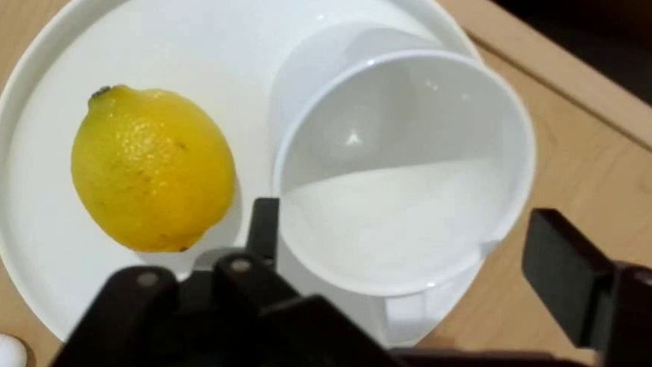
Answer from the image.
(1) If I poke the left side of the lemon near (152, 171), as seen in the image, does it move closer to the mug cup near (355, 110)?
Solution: yes
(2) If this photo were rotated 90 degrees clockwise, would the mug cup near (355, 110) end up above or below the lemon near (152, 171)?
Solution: below
